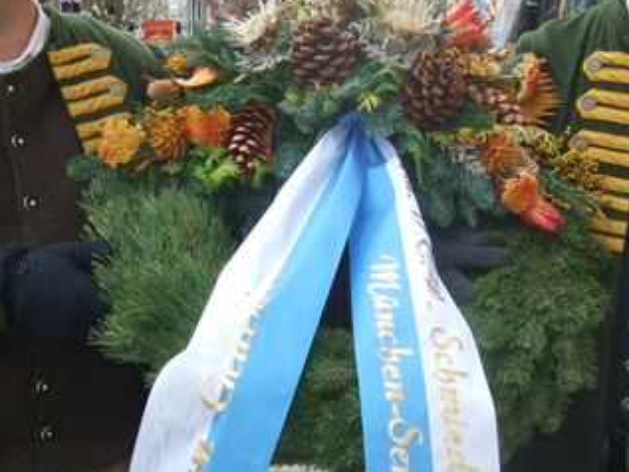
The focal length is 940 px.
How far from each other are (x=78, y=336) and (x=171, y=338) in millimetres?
290

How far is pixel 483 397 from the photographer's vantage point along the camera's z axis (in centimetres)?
150

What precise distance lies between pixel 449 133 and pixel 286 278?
0.39 m

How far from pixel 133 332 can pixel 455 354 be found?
54cm

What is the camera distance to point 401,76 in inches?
65.7

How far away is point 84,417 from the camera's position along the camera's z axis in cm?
214

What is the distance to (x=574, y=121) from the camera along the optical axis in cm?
200

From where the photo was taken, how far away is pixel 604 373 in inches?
75.4

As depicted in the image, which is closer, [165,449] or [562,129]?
[165,449]

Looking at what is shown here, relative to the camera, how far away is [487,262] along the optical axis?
5.34 feet

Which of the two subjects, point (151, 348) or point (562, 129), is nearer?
point (151, 348)

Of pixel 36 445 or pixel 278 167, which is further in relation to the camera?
pixel 36 445

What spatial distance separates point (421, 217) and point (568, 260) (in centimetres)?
28

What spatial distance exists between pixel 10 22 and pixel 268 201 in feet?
2.74

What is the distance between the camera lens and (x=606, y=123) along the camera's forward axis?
196 cm

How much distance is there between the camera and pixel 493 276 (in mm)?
1616

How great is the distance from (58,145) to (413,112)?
34.7 inches

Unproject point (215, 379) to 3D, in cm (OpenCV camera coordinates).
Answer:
(-16, 23, 152)

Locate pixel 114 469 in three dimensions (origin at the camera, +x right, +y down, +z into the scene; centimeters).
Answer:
(-47, 54, 222)

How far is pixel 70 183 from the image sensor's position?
6.87 feet

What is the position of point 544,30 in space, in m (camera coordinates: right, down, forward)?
(0.54, -0.48, 2.18)
